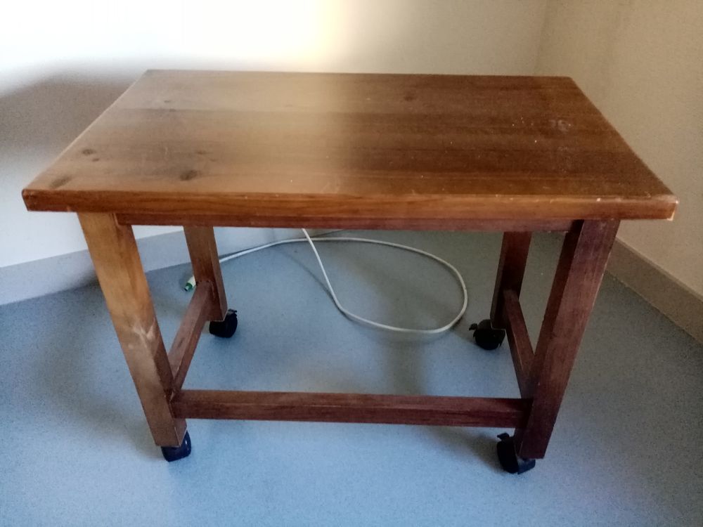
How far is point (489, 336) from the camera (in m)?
1.111
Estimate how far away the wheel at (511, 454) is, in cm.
91.3
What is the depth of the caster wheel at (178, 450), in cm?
93.4
